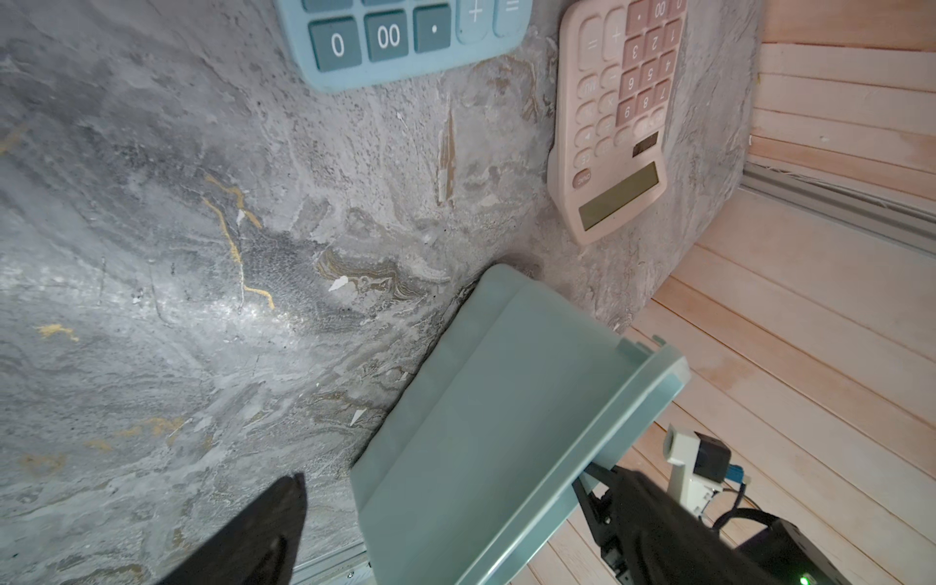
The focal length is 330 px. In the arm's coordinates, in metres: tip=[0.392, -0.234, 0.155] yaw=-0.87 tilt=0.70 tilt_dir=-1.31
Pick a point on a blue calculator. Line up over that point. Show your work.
Blue calculator: pixel (359, 43)
Spot straight below the gripper: (303, 255)
Offset right in the image ≈ 0.043 m
Offset up in the image ≈ 0.084 m
Image right, in the arm's axes = (cos(yaw), sin(yaw)) = (cos(-0.87), sin(-0.87)) = (0.645, -0.764)
Image up, in the arm's axes = (-sin(yaw), cos(yaw)) = (0.764, 0.645)
Move = offset right · image right + offset up · image up = 0.043 · (0.645, -0.764) + 0.084 · (0.764, 0.645) = (0.092, 0.021) m
Target = tip + move = (0.392, -0.234) + (0.092, 0.021) = (0.484, -0.213) m
Distance to move = √(0.092² + 0.021²) = 0.094 m
Lined up to begin with (within 0.02 m)? 0.094 ≥ 0.02, so no
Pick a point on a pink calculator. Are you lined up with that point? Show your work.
Pink calculator: pixel (619, 37)
Spot straight below the gripper: (303, 255)
Offset right in the image ≈ 0.214 m
Offset up in the image ≈ 0.075 m
Image right, in the arm's axes = (cos(yaw), sin(yaw)) = (cos(-0.87), sin(-0.87)) = (0.645, -0.764)
Image up, in the arm's axes = (-sin(yaw), cos(yaw)) = (0.764, 0.645)
Move = offset right · image right + offset up · image up = 0.214 · (0.645, -0.764) + 0.075 · (0.764, 0.645) = (0.195, -0.115) m
Target = tip + move = (0.392, -0.234) + (0.195, -0.115) = (0.587, -0.349) m
Distance to move = √(0.195² + (-0.115)²) = 0.226 m
Lined up (within 0.02 m)? 0.226 ≥ 0.02, so no
